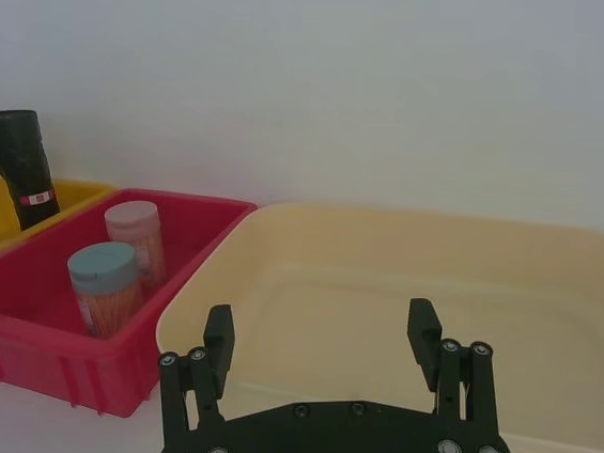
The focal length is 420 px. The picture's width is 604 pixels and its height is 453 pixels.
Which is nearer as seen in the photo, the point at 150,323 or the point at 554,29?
the point at 150,323

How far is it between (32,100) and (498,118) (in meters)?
0.515

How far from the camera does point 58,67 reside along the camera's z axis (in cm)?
46.9

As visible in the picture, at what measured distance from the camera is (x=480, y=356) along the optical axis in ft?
0.466

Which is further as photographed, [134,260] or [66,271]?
[66,271]

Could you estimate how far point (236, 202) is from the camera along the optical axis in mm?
463

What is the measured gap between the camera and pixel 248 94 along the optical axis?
42.1 centimetres

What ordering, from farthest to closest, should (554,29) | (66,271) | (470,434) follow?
1. (66,271)
2. (554,29)
3. (470,434)

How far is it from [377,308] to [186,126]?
0.278 meters

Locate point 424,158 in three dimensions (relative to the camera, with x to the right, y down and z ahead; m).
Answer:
(0.117, -0.065, 0.399)

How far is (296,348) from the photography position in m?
0.358

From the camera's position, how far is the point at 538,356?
1.116 ft

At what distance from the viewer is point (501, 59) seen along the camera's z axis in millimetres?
346

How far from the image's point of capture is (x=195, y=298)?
309 millimetres

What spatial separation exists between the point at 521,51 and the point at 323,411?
34.5 centimetres

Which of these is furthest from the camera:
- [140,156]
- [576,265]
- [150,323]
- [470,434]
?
[140,156]

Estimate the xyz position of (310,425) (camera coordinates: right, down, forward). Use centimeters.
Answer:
(0.2, 5.2, 11.0)

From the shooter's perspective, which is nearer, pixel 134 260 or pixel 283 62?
pixel 134 260

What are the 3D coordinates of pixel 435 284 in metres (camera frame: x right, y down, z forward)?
(0.136, 0.059, 0.426)

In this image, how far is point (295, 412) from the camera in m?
0.114

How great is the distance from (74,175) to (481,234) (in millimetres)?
482

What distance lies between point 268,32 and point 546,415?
386 mm

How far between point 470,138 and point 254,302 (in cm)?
25.4
